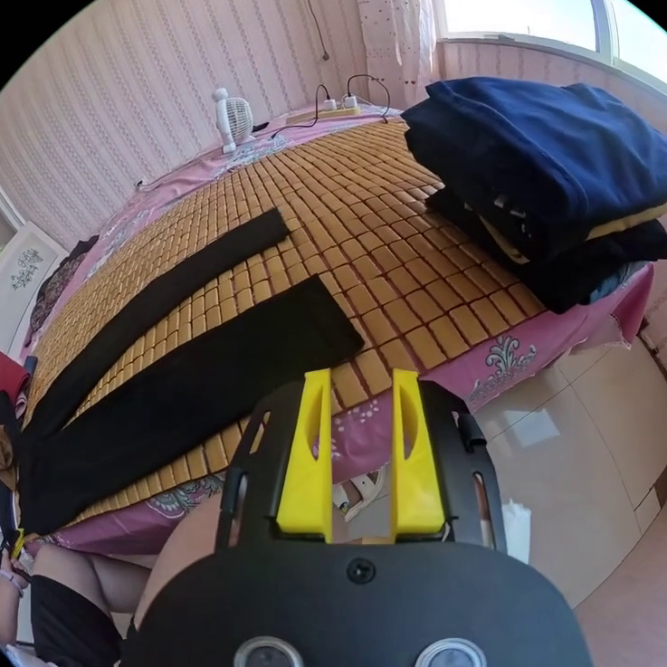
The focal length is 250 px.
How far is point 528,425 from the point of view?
1.669ft

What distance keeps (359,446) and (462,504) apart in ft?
0.52

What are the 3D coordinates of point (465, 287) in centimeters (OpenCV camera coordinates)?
(12.0, -4.5, 21.2)

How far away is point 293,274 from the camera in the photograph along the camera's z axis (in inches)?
11.12

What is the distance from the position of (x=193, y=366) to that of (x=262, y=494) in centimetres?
22.6

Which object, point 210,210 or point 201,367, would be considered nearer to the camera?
point 201,367

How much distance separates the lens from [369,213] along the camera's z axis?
316 millimetres

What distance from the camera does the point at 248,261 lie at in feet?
1.07

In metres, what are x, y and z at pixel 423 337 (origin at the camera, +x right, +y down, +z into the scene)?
(0.072, 0.002, 0.197)

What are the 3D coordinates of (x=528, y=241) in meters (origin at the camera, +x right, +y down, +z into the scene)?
(0.130, -0.069, 0.138)

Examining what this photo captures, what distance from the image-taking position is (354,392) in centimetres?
18.8

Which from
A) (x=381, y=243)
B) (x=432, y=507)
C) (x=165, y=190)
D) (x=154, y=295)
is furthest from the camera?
(x=165, y=190)

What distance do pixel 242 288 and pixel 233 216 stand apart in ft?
0.74

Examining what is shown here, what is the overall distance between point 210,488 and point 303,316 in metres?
0.18

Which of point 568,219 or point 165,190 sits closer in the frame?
point 568,219

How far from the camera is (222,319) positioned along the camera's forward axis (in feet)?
0.90

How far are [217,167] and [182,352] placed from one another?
2.754ft

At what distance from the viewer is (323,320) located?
22.9 cm

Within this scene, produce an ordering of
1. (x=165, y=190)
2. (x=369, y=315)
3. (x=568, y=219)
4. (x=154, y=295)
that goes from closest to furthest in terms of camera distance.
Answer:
(x=568, y=219) → (x=369, y=315) → (x=154, y=295) → (x=165, y=190)

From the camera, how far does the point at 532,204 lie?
11.7 cm

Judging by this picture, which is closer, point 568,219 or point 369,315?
point 568,219

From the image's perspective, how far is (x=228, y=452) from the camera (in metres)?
0.19

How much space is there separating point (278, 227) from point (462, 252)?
245 millimetres
